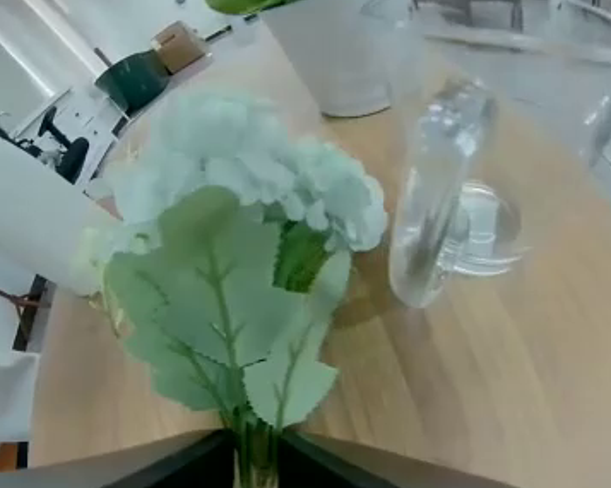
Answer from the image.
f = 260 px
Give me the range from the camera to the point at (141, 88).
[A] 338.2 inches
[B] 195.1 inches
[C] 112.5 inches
C
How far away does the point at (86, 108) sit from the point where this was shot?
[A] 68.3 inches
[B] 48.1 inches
A
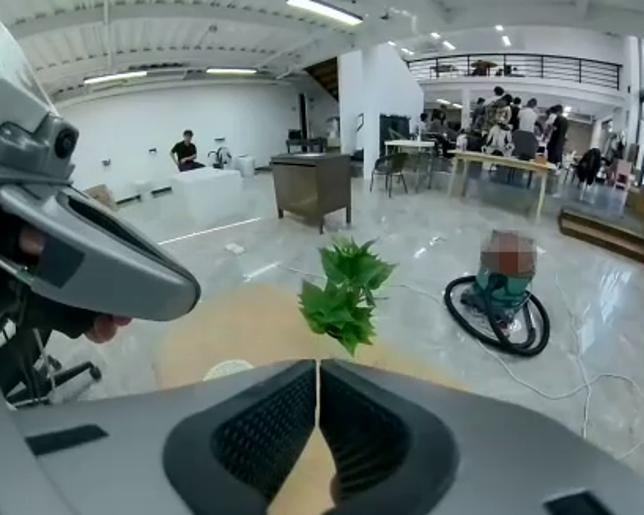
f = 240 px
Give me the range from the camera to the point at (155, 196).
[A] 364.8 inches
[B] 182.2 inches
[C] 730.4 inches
B
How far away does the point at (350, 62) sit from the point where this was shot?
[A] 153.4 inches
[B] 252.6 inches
A
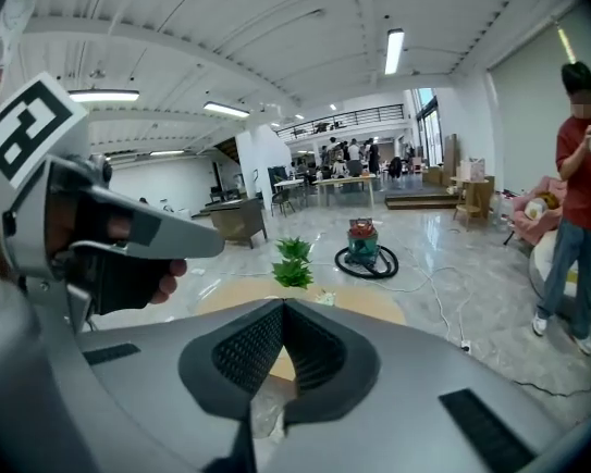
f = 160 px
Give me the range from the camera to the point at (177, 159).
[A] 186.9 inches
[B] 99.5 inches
A
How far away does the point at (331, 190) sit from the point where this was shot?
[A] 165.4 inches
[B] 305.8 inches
A
